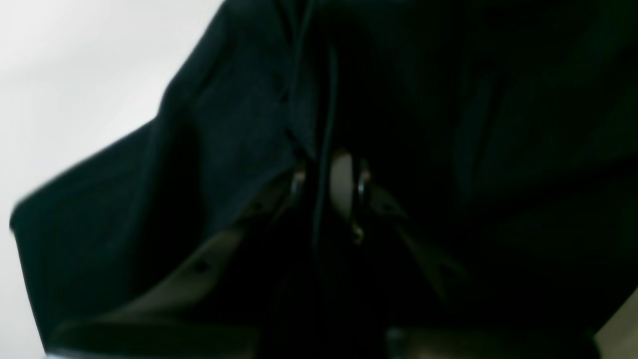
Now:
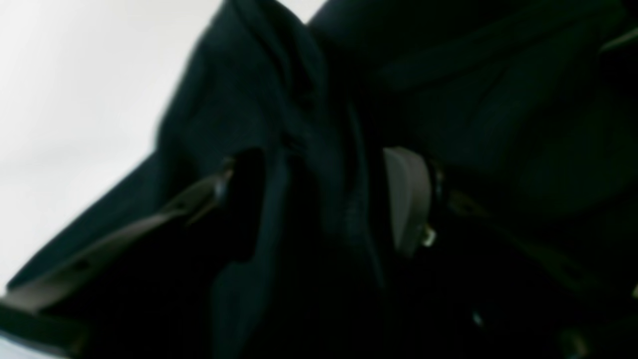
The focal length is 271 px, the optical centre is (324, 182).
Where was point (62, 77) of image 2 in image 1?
out of view
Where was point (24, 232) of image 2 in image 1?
[61, 143]
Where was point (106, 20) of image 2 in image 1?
out of view
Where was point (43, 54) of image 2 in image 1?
out of view
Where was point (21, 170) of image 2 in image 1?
[61, 77]
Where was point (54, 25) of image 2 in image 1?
out of view
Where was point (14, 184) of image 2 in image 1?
[53, 91]
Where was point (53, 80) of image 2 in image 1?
out of view
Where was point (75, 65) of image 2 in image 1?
out of view
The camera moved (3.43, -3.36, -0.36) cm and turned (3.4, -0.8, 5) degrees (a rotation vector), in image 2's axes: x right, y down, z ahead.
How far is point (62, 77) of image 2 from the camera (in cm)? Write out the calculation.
In image 1: out of view, so can't triangulate
Estimated depth ≈ 18.2 cm
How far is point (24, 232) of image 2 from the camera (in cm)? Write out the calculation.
In image 1: (61, 143)
Lens distortion: too large to triangulate
Estimated depth ≈ 17.6 cm
